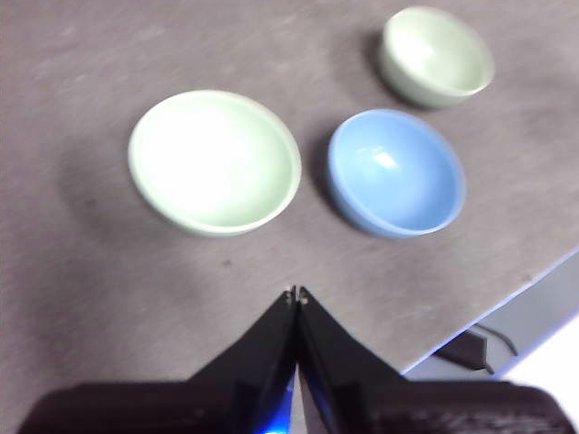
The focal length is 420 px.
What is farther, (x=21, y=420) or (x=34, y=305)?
(x=34, y=305)

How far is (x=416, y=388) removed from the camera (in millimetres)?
56

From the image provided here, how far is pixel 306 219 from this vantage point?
40.9 cm

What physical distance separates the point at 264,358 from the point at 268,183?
0.30 metres

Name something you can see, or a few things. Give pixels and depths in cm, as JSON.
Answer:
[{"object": "blue bowl", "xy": [395, 172], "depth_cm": 45.0}, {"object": "pale green bowl", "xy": [216, 161], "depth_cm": 39.7}]

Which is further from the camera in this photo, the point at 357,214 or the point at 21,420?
the point at 357,214

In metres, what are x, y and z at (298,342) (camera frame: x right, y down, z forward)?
(0.002, 0.034, 0.112)

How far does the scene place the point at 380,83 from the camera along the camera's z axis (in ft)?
1.72

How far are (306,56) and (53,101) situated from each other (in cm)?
28.1

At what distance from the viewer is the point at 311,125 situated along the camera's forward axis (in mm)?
464

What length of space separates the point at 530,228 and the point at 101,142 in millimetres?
469

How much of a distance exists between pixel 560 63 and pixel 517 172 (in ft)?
0.89

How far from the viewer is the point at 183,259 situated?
358 millimetres

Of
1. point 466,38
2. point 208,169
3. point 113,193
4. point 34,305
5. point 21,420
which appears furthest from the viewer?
point 466,38

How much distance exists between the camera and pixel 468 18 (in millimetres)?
642

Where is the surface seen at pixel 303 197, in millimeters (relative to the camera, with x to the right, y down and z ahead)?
(14, -20, 420)

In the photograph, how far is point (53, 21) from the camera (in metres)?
0.43

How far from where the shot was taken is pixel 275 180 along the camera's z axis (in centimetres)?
37.9
